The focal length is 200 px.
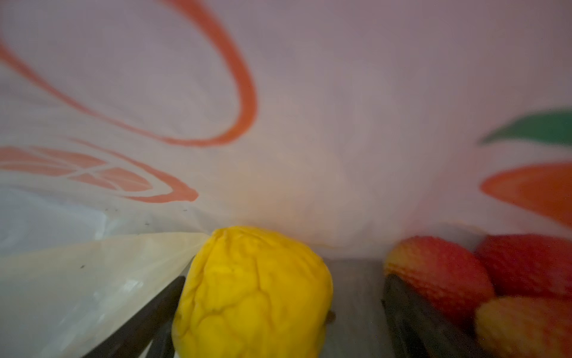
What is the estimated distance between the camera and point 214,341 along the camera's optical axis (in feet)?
0.21

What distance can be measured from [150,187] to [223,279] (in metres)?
0.06

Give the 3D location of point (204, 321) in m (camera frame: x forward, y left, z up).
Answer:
(0.068, 0.026, -0.046)

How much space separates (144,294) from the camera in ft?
0.39

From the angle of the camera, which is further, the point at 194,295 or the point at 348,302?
the point at 348,302

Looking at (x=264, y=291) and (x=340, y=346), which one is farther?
(x=340, y=346)

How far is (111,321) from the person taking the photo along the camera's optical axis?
0.12 metres

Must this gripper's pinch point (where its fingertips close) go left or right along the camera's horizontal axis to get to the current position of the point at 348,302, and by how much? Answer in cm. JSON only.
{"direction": "right", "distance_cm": 3.4}

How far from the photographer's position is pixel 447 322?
63 mm

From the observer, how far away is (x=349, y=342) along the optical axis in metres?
0.10

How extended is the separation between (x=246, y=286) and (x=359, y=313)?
0.221 feet

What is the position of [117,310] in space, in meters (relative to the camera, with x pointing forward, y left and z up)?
(0.118, 0.098, -0.074)

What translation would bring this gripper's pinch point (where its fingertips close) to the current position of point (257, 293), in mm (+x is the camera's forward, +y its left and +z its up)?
(-24, 9, 12)

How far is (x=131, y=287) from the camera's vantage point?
122 mm

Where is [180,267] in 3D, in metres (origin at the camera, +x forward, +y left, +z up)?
(0.122, 0.062, -0.052)

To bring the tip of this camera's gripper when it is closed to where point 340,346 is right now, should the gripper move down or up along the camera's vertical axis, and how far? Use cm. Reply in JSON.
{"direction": "down", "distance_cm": 2.8}

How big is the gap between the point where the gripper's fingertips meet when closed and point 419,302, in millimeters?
55

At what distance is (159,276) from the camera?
122 millimetres

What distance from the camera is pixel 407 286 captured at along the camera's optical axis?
82mm

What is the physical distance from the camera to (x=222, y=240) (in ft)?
0.28

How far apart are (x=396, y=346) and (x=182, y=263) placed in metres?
0.12

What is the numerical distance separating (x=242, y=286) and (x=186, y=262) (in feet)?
0.22

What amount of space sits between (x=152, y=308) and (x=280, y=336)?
0.05m
